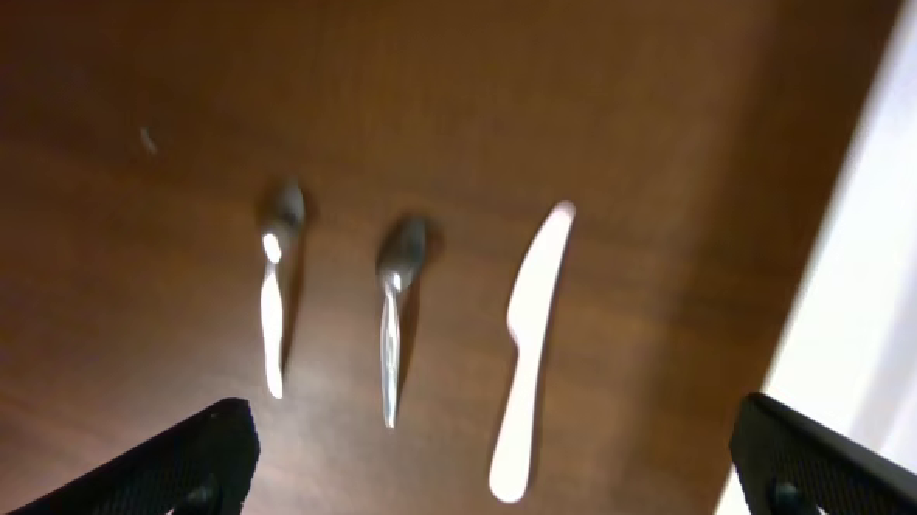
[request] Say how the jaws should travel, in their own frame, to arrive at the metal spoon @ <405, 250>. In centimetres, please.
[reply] 5.3 cm left, 6.0 cm down, 19.0 cm forward
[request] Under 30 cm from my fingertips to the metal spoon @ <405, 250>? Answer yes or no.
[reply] Yes
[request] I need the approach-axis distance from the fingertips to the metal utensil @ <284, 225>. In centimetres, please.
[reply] 21.1 cm
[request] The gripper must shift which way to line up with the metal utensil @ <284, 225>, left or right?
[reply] Left
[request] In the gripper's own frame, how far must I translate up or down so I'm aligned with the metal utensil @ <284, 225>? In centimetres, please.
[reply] 5.3 cm down
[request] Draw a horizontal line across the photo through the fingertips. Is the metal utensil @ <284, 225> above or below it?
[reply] Above
